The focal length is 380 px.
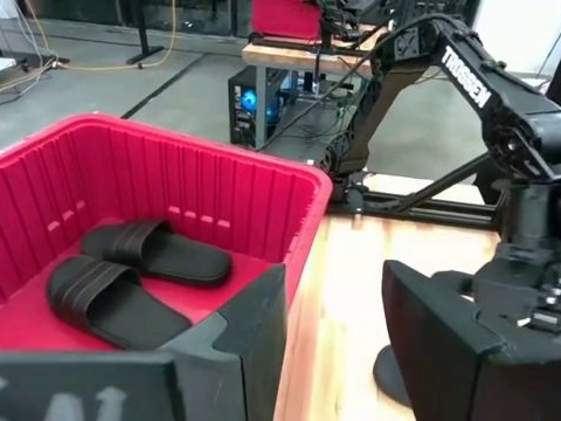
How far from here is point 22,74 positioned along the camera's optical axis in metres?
3.813

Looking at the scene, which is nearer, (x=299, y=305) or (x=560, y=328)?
(x=560, y=328)

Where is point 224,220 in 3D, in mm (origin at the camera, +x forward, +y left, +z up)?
(679, 97, -18)

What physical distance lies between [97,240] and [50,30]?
5612mm

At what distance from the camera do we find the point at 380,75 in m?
0.578

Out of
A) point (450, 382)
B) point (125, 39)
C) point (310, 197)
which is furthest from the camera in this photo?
point (125, 39)

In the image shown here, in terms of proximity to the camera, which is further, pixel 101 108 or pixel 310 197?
pixel 101 108

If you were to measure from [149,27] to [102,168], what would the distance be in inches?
202.03

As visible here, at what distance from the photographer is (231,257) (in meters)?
0.664

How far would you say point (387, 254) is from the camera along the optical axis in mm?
756

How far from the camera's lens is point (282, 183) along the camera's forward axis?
0.602m

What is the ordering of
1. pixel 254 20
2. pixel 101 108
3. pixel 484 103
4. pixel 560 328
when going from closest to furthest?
pixel 560 328, pixel 484 103, pixel 254 20, pixel 101 108

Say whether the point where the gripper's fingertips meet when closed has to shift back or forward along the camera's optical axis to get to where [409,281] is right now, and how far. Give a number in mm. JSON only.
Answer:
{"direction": "back", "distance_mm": 21}

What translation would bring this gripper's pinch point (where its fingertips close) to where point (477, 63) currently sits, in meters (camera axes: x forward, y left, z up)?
(0.316, -0.212, 0.191)

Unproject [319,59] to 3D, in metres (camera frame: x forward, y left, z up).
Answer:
(2.164, -0.227, 0.867)

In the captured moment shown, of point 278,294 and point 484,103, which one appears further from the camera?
point 484,103

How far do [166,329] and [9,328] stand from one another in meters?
0.221

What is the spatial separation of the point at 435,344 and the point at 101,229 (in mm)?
695

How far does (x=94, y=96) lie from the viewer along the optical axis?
139.13 inches

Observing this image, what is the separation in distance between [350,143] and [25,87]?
3.972 metres

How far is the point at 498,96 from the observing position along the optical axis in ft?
1.258

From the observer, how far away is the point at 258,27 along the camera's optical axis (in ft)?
8.061

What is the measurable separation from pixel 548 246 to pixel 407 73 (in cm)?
32.5

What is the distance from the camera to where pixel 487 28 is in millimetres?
3915

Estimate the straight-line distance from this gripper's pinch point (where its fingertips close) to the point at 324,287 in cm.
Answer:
58.1

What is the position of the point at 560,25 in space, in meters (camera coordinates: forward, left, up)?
(3.736, -2.910, 1.928)

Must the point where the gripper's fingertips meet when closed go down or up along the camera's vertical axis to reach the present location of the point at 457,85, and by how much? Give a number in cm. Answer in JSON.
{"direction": "up", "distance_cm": 17.0}
